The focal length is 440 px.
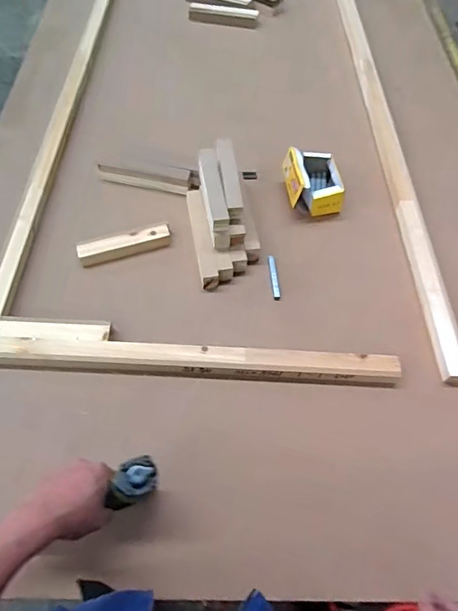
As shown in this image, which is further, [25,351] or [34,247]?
[34,247]

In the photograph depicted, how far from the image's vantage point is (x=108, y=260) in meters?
0.877

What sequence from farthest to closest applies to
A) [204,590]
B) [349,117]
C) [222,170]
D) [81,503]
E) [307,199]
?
[349,117] > [307,199] > [222,170] > [204,590] > [81,503]

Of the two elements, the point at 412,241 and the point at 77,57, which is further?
the point at 77,57

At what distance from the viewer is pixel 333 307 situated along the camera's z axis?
857 mm

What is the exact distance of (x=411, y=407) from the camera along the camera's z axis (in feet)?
2.665

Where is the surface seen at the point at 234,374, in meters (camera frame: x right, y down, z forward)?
(0.009, 0.117, 0.769)

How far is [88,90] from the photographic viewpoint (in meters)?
1.119

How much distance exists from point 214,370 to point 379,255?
0.413 metres

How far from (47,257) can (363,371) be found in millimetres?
635

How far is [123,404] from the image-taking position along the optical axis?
2.435ft

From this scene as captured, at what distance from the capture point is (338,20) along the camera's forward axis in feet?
4.378

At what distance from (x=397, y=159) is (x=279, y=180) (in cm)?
27.7

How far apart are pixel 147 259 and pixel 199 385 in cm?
28.0

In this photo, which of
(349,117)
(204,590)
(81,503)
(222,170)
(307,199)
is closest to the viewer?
(81,503)

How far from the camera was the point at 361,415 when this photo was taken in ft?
2.672

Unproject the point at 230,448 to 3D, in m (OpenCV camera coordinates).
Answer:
(0.002, 0.245, 0.778)

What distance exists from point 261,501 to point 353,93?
1.016 m

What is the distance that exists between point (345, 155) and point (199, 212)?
40.9 cm

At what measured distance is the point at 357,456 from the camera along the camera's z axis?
0.805 metres

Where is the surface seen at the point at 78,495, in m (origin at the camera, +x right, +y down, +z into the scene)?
(-0.174, 0.218, 0.517)

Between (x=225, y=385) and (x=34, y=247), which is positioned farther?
(x=34, y=247)

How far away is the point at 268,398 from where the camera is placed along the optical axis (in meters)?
0.802
